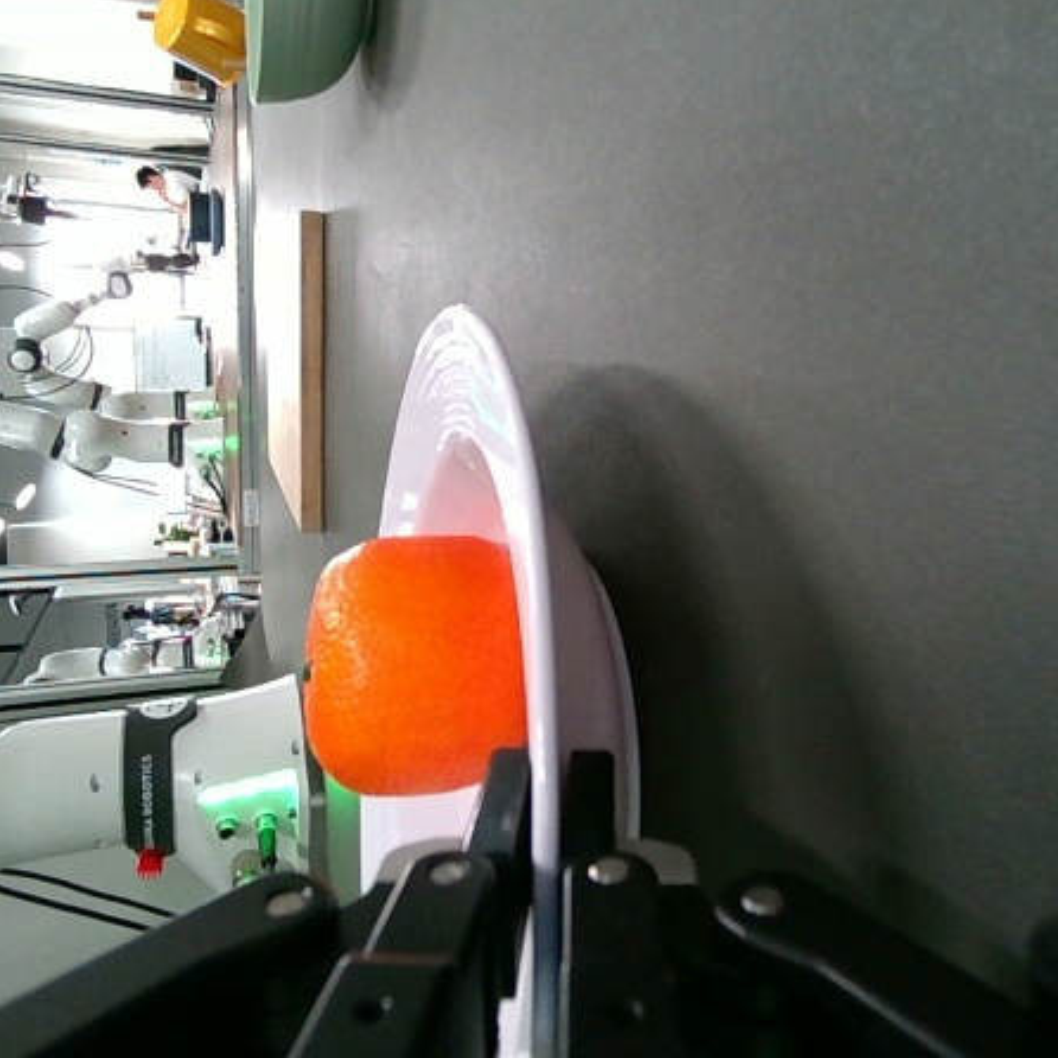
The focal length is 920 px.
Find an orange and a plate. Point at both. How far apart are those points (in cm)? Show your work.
Orange: at (413, 641), depth ≈ 19.4 cm
Plate: at (461, 477), depth ≈ 25.2 cm
Difference in the image plane ≈ 3.6 cm
Depth difference = 25.2 − 19.4 = 5.8 cm
Total distance = √(difference in the image plane² + depth difference²) = √(3.6² + 5.8²) = 6.8 cm
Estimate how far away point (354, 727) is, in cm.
19.5
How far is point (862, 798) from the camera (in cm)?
13.8
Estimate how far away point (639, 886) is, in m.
0.115
